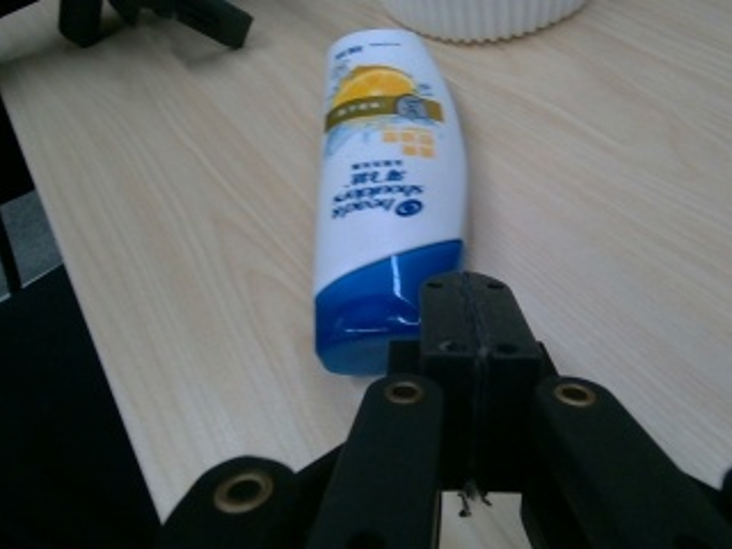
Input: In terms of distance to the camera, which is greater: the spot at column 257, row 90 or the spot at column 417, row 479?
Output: The spot at column 257, row 90.
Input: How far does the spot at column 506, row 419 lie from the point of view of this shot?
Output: 2.9 inches.
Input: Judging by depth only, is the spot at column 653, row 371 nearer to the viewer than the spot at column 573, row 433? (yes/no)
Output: No.
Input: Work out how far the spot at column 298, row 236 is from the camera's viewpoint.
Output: 8.8 inches.
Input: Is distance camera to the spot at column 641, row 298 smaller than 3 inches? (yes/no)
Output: No.
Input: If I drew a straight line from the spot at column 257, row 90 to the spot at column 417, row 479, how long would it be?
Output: 11.3 inches.
